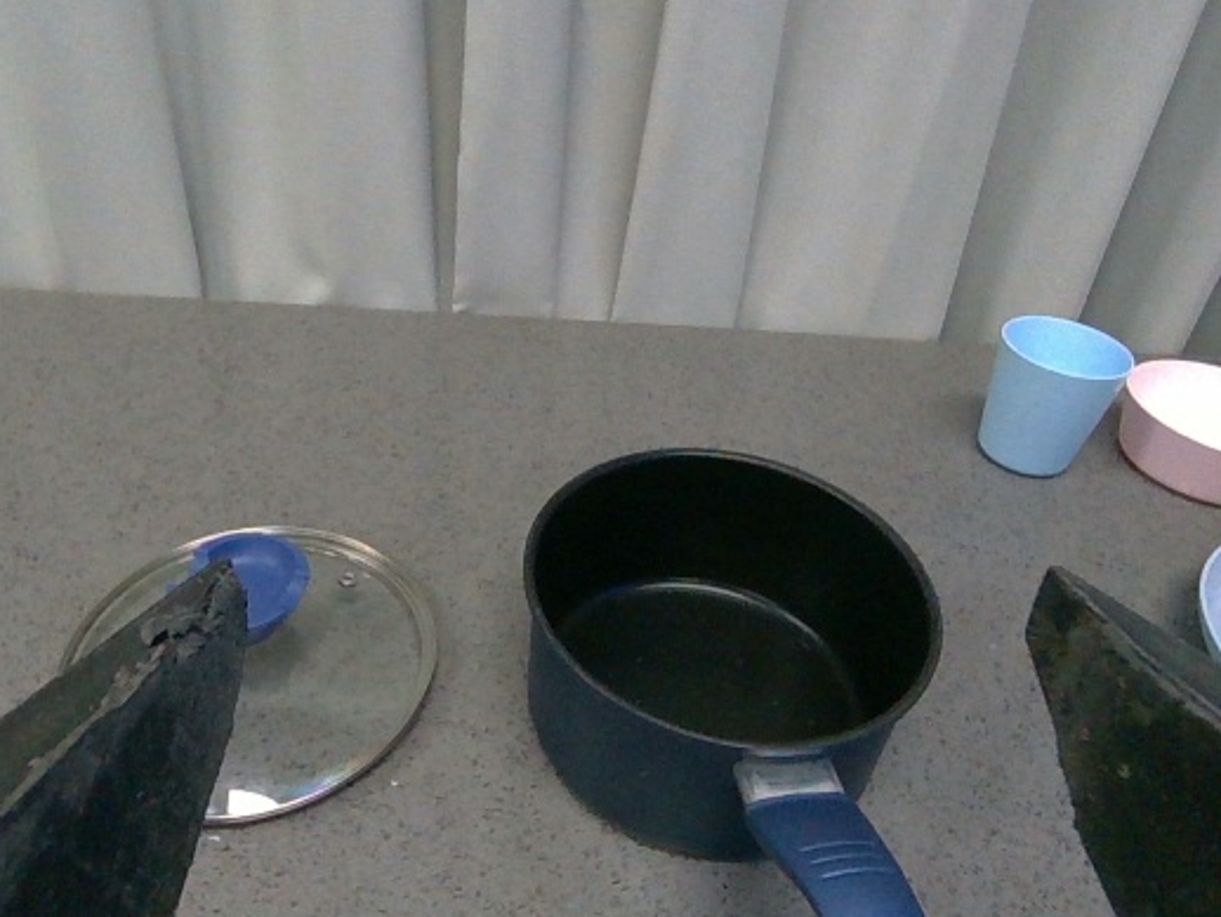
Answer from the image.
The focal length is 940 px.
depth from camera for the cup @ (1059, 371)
The cup @ (1059, 371) sits about 554 mm away.
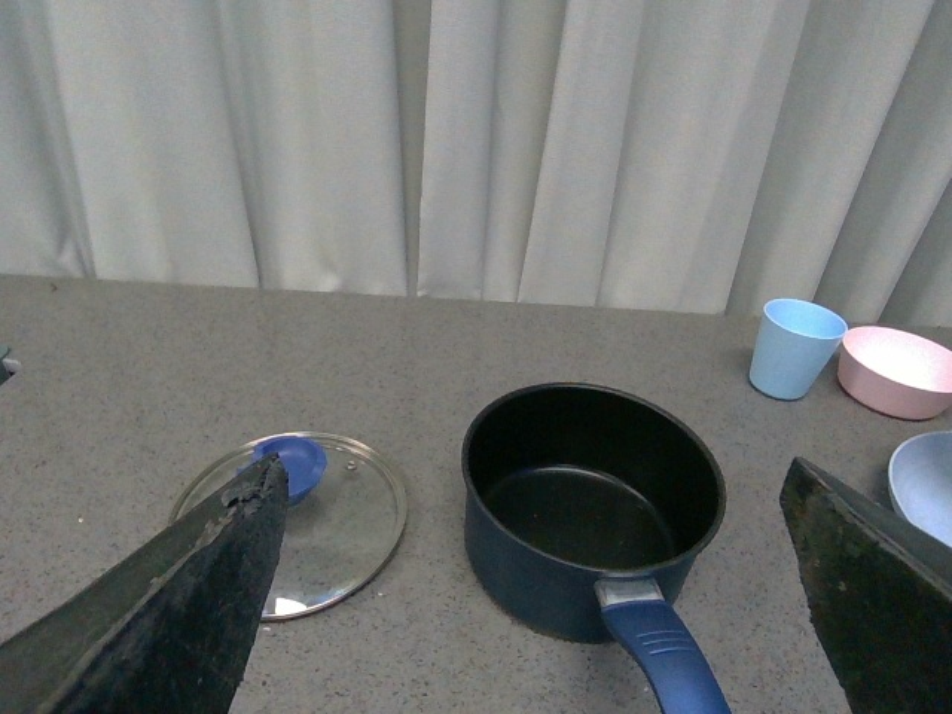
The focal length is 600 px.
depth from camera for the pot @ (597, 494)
The pot @ (597, 494) sits about 466 mm away.
